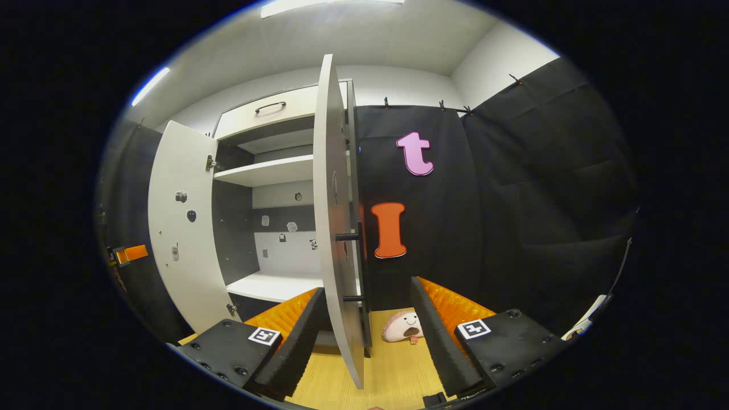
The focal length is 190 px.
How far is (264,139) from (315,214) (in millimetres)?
597

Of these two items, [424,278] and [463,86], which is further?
[463,86]

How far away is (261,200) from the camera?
2.490 feet

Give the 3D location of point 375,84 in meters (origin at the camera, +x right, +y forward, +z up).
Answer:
(0.106, 1.424, 1.415)

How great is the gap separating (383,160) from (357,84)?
48.56 inches

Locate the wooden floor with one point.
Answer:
(393, 370)

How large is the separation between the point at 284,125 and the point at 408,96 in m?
1.441

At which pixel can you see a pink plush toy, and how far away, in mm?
[403,327], 565 mm

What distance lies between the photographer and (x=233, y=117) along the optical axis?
47.8 centimetres

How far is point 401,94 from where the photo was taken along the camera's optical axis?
4.591 feet

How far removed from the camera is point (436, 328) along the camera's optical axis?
7.2 centimetres

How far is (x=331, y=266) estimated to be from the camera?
0.196 meters

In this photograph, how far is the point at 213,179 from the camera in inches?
18.39

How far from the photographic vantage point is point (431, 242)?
90.4 centimetres

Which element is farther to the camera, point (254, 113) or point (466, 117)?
point (466, 117)

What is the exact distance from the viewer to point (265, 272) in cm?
69.3

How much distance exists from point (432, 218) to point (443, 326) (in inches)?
35.18

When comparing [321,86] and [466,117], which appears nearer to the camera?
[321,86]

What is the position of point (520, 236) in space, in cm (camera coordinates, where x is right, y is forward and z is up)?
(70.2, 59.4, -14.1)
